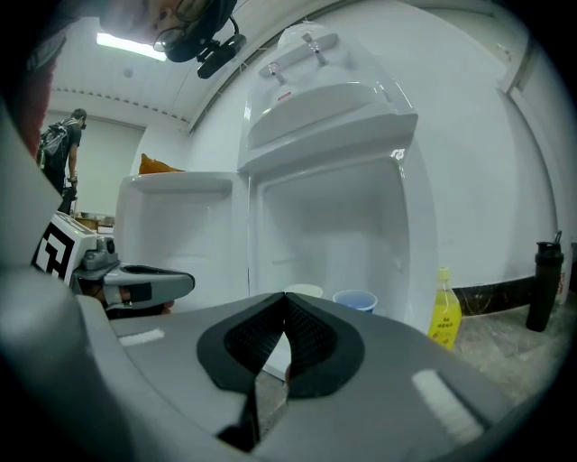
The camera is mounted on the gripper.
[request] the depth at the blue cup at (354, 300) in m? No need to be exact.
[reply] about 0.21 metres
[request] point (240, 215) vs point (331, 260), which is further away
[reply] point (331, 260)
[request] What's the depth to point (287, 242) in m? No need to be exact.
[reply] about 0.30 metres
[request] checking depth order, point (226, 106) or point (267, 168) nearer the camera?
[reply] point (267, 168)
[request] Who is nearer to the camera, point (186, 150) or point (399, 262)?
[reply] point (399, 262)
